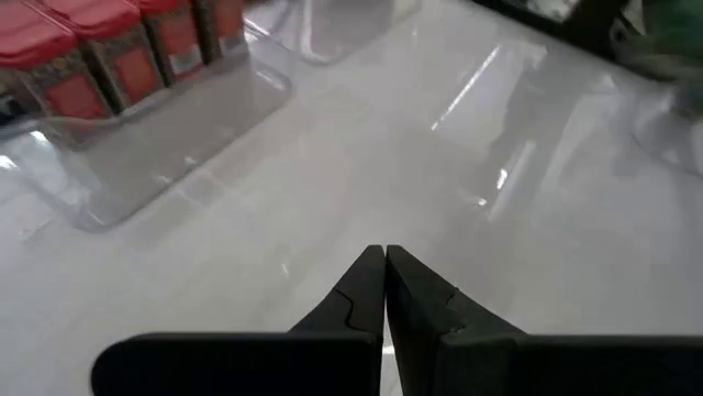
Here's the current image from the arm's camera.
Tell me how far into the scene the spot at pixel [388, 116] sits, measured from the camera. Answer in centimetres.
Depth: 35.7 cm.
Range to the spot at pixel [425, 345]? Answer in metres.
It's about 0.065 m away.
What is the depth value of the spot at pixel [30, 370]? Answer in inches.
The camera is 7.9 in from the spot at pixel [30, 370].
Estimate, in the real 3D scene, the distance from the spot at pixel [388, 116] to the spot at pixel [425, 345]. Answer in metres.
It's about 0.313 m.
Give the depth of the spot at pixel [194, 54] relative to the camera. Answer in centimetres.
Roughly 32.7 cm.
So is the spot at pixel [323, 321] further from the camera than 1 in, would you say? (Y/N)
Y
